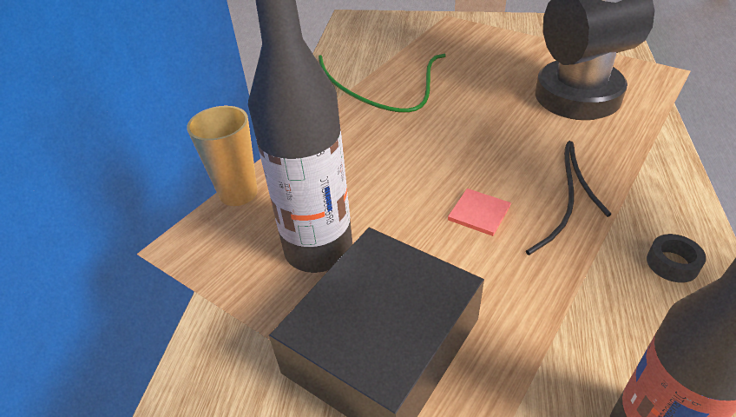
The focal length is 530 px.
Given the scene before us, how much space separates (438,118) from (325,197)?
12.38 inches

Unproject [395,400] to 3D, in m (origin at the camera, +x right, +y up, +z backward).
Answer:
(0.020, -0.138, -0.381)

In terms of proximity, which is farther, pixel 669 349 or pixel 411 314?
pixel 411 314

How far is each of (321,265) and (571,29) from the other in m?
0.429

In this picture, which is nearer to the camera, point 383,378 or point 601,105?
point 383,378

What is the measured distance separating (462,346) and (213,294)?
251mm

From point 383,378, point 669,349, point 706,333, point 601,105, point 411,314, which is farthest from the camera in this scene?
point 601,105

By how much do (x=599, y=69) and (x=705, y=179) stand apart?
0.617ft

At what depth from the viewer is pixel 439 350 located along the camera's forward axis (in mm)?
415

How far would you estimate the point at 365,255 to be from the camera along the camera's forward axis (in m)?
0.483

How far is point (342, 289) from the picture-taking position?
0.456 m

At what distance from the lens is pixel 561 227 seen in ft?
1.878

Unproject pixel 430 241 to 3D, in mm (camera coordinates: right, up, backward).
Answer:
(67, -36, -575)

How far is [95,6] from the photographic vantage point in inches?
27.22

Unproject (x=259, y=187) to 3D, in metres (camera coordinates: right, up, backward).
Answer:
(-0.135, 0.026, -0.657)

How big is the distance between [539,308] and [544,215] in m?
0.130

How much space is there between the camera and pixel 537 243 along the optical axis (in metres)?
0.557

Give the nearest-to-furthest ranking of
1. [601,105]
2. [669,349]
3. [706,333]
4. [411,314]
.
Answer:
[706,333], [669,349], [411,314], [601,105]

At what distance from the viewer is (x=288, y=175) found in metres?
0.462

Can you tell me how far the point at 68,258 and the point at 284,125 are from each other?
1.391 feet

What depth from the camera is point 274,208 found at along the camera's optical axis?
51.1 cm

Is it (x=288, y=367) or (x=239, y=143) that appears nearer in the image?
(x=288, y=367)

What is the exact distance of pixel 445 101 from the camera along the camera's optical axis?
2.544ft
